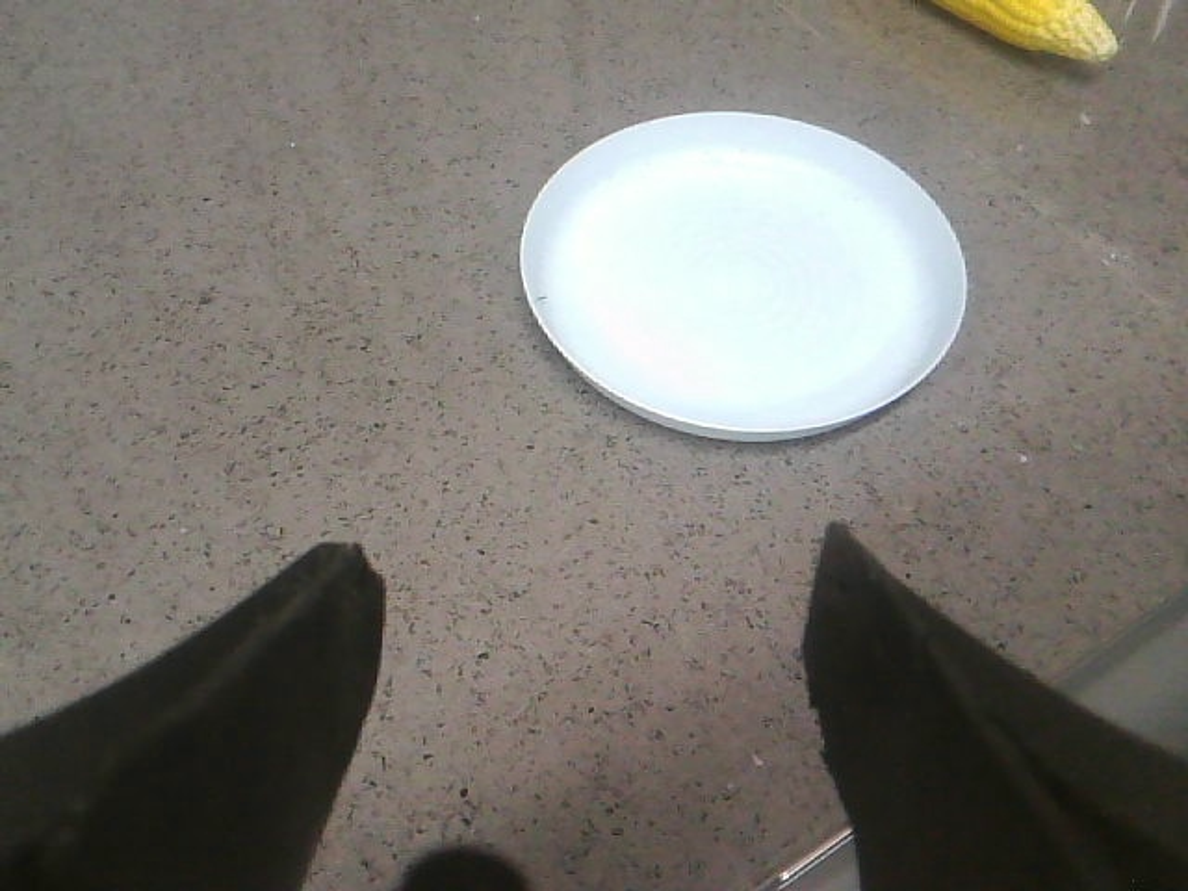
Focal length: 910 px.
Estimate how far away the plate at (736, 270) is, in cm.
37.3
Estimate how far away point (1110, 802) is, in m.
0.066
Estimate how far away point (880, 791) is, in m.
0.095
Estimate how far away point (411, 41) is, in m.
0.501
